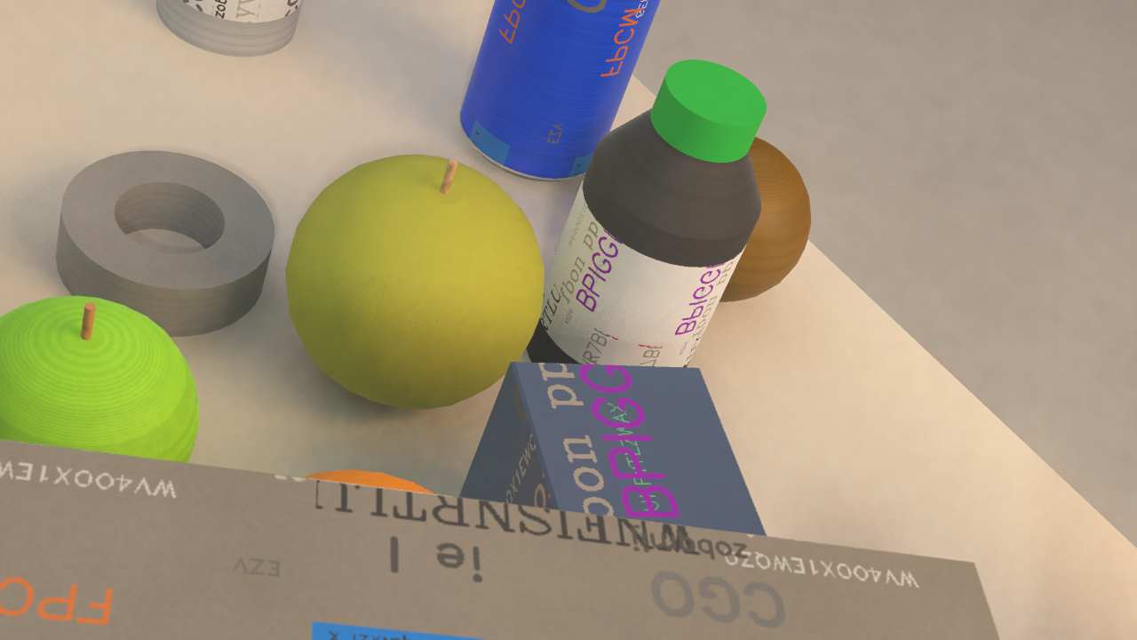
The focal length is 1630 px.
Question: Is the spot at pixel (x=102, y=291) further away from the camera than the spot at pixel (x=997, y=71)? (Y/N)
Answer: N

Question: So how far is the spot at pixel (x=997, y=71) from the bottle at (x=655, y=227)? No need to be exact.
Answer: 1.75 m

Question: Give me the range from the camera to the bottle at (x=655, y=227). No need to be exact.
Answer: 0.46 m

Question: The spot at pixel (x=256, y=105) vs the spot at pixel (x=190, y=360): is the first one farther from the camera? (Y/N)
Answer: Y

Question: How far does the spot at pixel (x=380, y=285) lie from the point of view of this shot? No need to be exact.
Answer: 0.43 m

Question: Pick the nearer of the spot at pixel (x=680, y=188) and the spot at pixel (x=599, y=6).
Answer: The spot at pixel (x=680, y=188)

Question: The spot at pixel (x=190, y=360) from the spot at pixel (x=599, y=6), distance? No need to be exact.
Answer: 0.17 m

